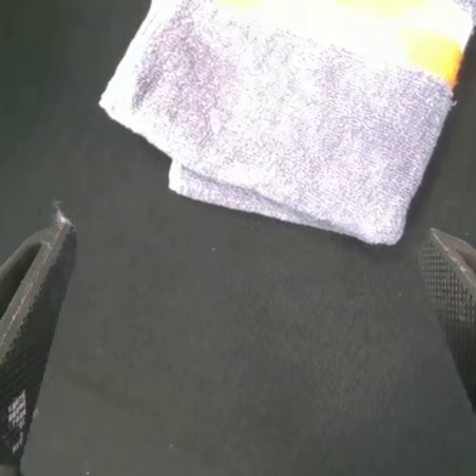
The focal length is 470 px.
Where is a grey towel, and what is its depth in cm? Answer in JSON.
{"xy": [296, 108], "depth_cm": 24.4}
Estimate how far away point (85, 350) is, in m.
0.312
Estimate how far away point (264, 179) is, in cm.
24.5
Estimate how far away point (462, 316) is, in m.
0.101
